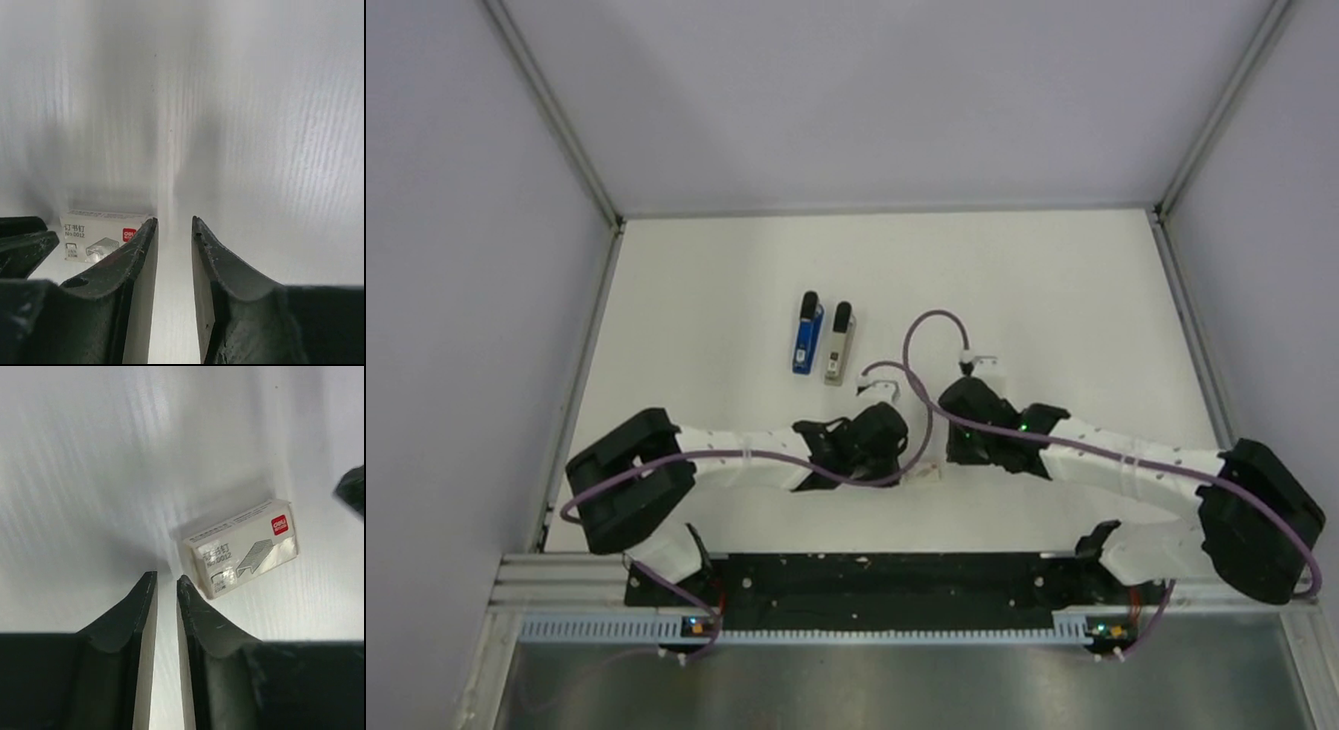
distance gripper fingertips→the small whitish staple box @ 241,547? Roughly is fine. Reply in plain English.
The distance from the fingertips to the small whitish staple box @ 241,547 is 4 centimetres.
